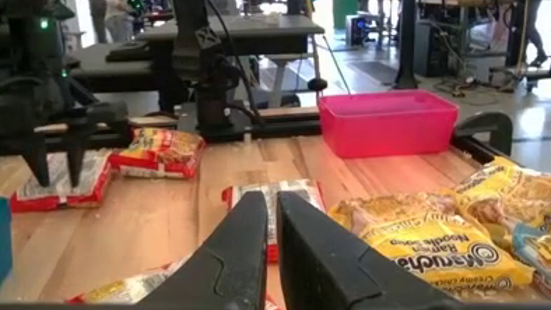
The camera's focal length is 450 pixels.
How much is the distance from point (172,256) to point (381,164)? Use mm. Digits only.
338
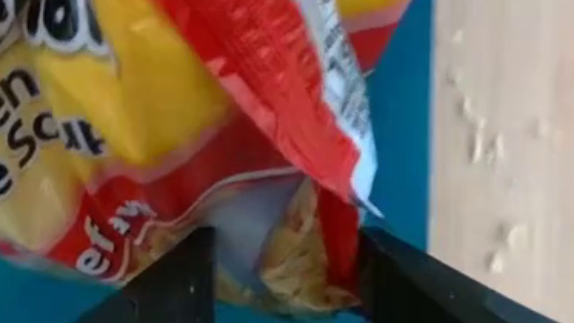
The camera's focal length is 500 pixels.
How much is the distance from point (463,57) to point (210,2)? Use mm. Digits only.
126
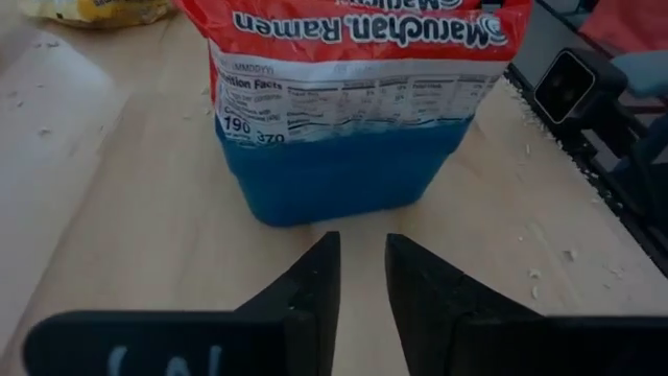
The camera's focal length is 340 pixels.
How much is the distance from point (328,84) to point (333,183)? Use mm. Digits only.
62
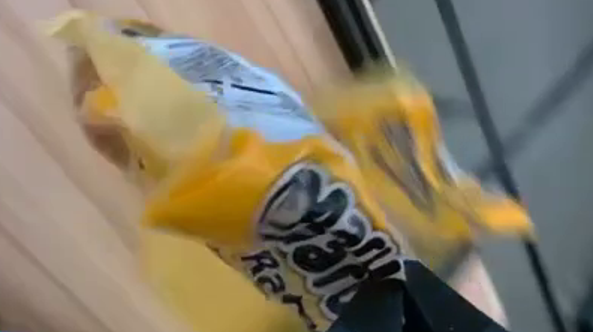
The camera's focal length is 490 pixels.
How much is the distance from point (11,6) to point (547,195)? Use mm. Digits only.
2097
